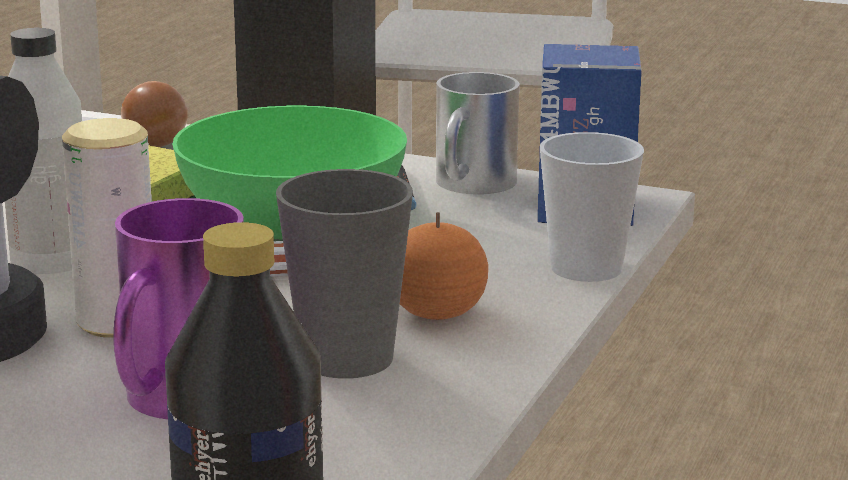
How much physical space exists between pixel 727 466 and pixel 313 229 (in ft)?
5.45

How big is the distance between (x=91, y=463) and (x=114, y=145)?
0.21 meters

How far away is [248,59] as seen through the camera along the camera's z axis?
8.567 feet

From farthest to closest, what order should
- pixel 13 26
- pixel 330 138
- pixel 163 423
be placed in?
pixel 13 26 > pixel 330 138 > pixel 163 423

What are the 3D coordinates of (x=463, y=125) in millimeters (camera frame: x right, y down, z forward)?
(31, -90, 1313)

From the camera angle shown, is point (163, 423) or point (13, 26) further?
point (13, 26)

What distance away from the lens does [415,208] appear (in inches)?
51.23

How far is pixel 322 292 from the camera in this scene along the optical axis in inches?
39.15

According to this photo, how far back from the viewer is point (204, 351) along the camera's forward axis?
70.8cm

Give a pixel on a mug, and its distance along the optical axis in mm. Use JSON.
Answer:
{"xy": [477, 132], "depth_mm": 1313}

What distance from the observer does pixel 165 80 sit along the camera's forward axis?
447.2cm

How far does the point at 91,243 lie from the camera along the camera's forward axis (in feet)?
3.44

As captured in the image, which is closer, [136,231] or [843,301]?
[136,231]

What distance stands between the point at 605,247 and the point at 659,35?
12.758 ft

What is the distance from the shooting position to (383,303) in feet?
3.30

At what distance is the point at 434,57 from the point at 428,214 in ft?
5.52

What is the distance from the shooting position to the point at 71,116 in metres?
1.15

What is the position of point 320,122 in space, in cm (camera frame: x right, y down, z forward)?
(-8.3, -9.4, 132.8)

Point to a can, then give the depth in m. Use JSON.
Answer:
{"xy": [94, 208], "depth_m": 1.038}
